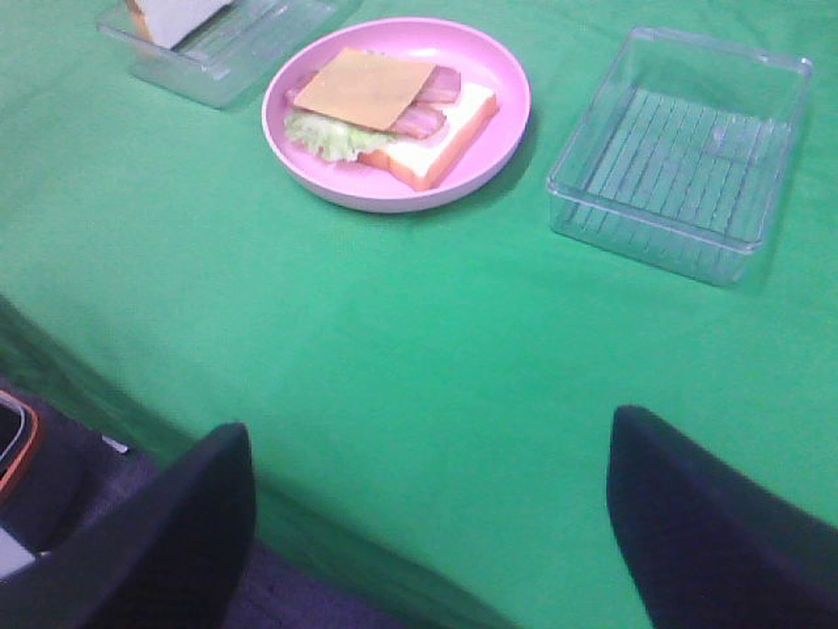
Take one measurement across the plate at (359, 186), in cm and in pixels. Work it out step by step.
Real span ≈ 19.9 cm
Edge pixels: (265, 137), (529, 93)
Apparent span = √((529 - 265)² + (137 - 93)²) = 268 px
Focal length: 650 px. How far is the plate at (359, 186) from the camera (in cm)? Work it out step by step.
Depth = focal length · real span / apparent span = 650 · 19.9 / 268 = 48.3 cm
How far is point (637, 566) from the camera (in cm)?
10.8
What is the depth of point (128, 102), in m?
0.554
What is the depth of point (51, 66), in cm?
58.9
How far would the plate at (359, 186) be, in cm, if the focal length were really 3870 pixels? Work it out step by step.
Depth = focal length · real span / apparent span = 3870 · 19.9 / 268 = 287.4 cm
